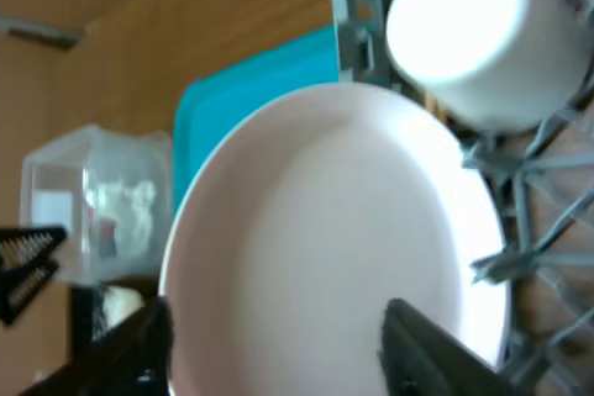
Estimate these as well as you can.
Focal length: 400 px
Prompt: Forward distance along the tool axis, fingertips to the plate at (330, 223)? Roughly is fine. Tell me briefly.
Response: Roughly 10 cm ahead of the tips.

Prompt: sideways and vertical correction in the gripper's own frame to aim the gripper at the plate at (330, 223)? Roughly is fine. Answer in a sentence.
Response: The gripper should go 3 cm to the right and 3 cm down.

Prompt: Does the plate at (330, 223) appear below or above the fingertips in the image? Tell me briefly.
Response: The plate at (330, 223) appears above the fingertips in the image.

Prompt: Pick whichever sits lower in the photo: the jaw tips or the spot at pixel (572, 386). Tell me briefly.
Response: In the photo, the spot at pixel (572, 386) appears lower than the jaw tips.

